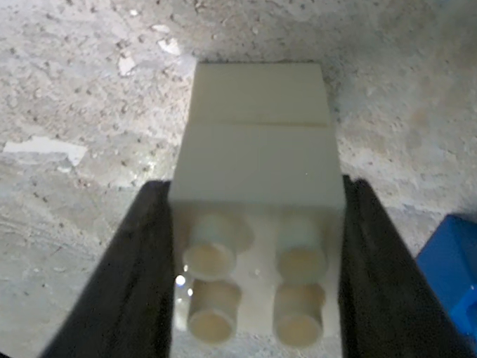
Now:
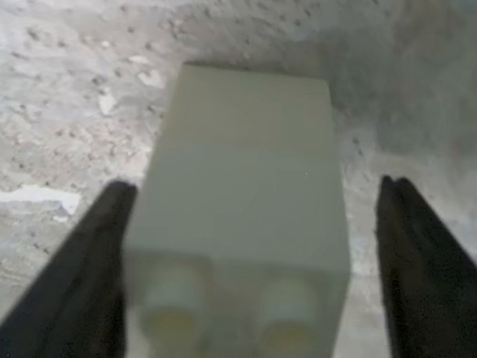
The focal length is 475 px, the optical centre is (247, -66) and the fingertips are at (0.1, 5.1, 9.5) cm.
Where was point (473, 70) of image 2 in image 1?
[437, 55]
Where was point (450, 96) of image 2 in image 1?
[416, 75]
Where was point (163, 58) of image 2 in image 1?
[183, 29]
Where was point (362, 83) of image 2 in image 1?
[348, 61]
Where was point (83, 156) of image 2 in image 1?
[96, 112]
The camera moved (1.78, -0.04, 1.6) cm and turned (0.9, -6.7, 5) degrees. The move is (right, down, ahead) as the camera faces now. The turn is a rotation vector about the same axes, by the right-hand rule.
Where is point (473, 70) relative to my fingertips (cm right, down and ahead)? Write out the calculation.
Same point in image 1: (437, 55)
Lens distortion: small
Corrected for the turn = (437, 55) rotated by (-0.9, 6.7, -5) degrees = (517, 50)
Shift in x = 517 − 473 = 44 px
Pixels from centre = 517 − 247 = 270 px
Depth = (focal length × move right − pixels from centre × move ahead) / shift = (475 × 1.78 − 270 × 1.6) / 44 = (845.5 − 432) / 44 = 413.5 / 44 = 9.4 cm
Right of the camera ≈ 4.5 cm
Down from the camera ≈ 2.5 cm
Offset = (right, down, depth) − fingertips = (4.5, 2.5, 9.4) − (0.1, 5.1, 9.5) = (4.4, -2.6, -0.1) cm
Between the fingers? no
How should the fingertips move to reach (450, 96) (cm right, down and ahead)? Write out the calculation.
Same point in image 1: (416, 75)
Lens distortion: small
Corrected for the turn = (416, 75) rotated by (-0.9, 6.7, -5) degrees = (496, 72)
Shift in x = 496 − 450 = 46 px
Pixels from centre = 496 − 247 = 249 px
Depth = (focal length × move right − pixels from centre × move ahead) / shift = (475 × 1.78 − 249 × 1.6) / 46 = (845.5 − 398.4) / 46 = 447.1 / 46 = 9.7 cm
Right of the camera ≈ 4.2 cm
Down from the camera ≈ 3.1 cm
Offset = (right, down, depth) − fingertips = (4.2, 3.1, 9.7) − (0.1, 5.1, 9.5) = (4.1, -2.0, 0.2) cm
Between the fingers? maybe
